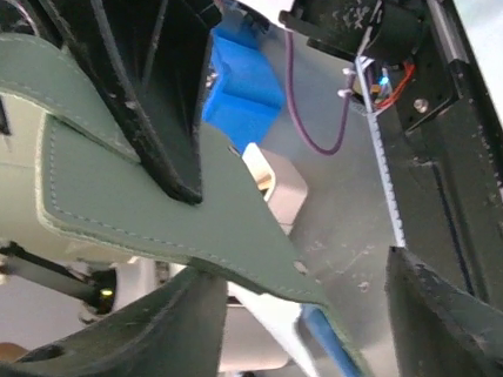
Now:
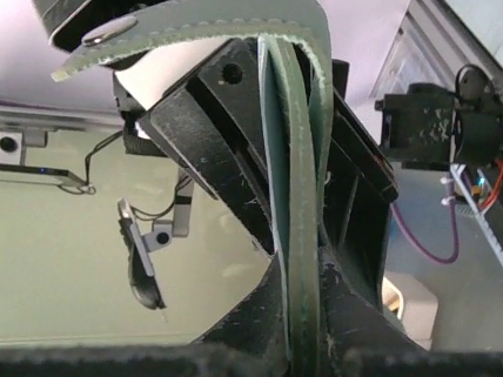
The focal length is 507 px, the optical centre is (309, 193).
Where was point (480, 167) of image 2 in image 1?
[386, 66]
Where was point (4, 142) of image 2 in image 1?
out of view
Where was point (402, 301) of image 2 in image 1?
[274, 182]
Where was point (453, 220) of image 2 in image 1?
[344, 113]
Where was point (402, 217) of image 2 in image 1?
[294, 98]
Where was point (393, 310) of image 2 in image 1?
[263, 187]
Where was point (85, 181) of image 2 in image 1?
out of view
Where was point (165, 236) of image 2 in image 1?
hidden
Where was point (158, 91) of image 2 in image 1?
out of view
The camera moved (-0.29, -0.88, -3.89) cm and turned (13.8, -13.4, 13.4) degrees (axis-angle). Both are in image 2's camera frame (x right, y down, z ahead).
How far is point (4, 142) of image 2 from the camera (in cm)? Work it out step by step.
Match in image 1: out of view, so can't triangulate
Depth by eye ≈ 76.7 cm
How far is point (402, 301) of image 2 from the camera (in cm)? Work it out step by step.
Match in image 1: (274, 182)
Lens distortion: small
Corrected for the turn = (274, 182) rotated by (-13.8, 13.4, -13.4) degrees = (407, 300)
Disparity in x = 407 − 402 = 5 px, too small to triangulate
Depth by eye ≈ 64.5 cm
